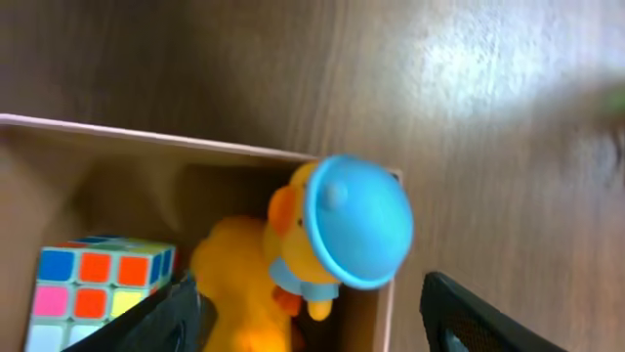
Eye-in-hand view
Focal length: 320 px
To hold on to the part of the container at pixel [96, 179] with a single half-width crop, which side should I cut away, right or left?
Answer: Right.
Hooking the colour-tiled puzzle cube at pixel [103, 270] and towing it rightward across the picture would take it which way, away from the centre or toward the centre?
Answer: Toward the centre.
